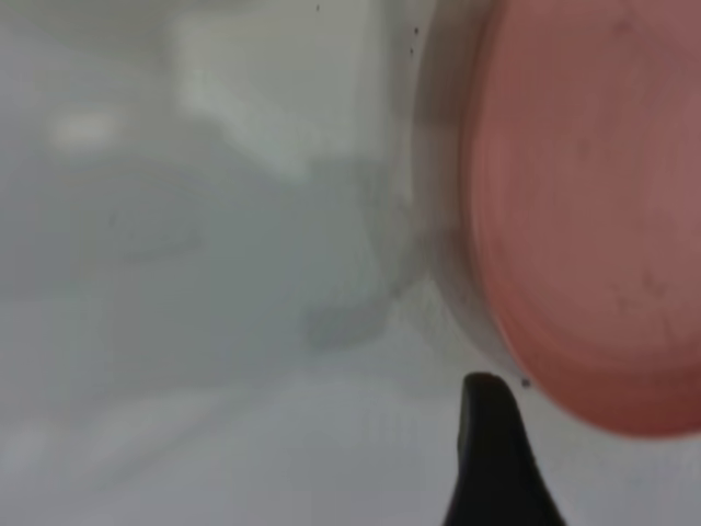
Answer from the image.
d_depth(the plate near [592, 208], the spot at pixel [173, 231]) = 41 mm.
